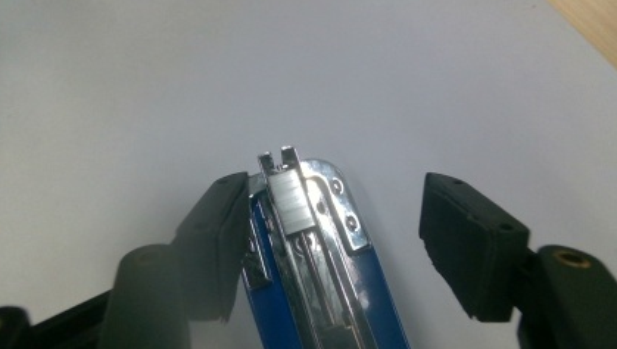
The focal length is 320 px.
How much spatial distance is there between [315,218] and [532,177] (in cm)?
11.8

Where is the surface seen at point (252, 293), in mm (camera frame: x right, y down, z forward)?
(-23, 48, 129)

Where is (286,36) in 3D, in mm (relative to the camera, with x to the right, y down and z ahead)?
(-14, -86, 198)

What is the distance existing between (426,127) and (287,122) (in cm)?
7.5

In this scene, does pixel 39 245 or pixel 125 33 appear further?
pixel 125 33

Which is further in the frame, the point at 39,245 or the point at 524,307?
the point at 39,245

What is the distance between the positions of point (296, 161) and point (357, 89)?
81mm

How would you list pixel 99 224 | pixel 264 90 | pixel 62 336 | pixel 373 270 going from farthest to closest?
pixel 264 90 → pixel 99 224 → pixel 373 270 → pixel 62 336

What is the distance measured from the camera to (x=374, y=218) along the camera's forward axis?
0.153 meters

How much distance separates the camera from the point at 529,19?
0.201 metres

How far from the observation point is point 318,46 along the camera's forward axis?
0.639 ft

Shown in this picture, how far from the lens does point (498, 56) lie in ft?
0.624

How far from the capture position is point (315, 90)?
0.182 metres

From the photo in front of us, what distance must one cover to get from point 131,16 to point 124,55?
0.033 m

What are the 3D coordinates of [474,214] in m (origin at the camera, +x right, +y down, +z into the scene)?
(0.039, 0.009, 0.074)

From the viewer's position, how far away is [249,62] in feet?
0.625

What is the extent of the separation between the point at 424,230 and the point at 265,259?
0.064 meters

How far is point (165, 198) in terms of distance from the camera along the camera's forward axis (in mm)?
158

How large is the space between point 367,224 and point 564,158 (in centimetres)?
10.9

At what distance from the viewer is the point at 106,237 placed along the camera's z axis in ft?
0.494

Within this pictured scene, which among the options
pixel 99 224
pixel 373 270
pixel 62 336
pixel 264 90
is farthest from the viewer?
pixel 264 90

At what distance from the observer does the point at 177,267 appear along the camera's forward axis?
6.3 cm

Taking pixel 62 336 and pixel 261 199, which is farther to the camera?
pixel 261 199
